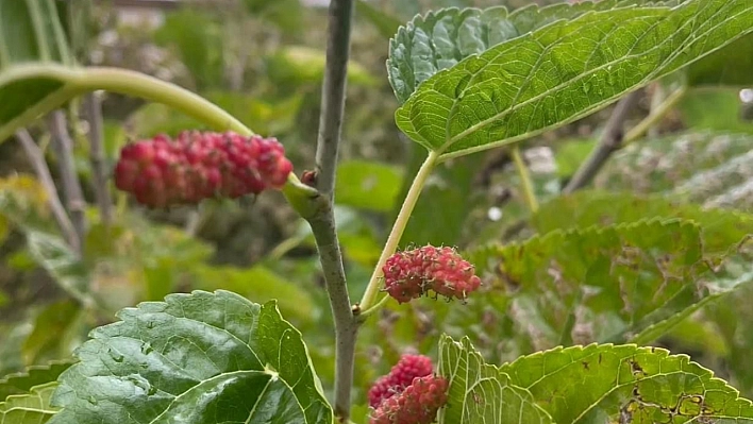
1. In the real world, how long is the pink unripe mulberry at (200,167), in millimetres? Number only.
27
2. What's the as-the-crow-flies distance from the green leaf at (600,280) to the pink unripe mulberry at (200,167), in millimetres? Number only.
108
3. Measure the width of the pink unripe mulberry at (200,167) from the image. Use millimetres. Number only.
11
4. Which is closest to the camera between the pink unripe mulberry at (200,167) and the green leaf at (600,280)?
pink unripe mulberry
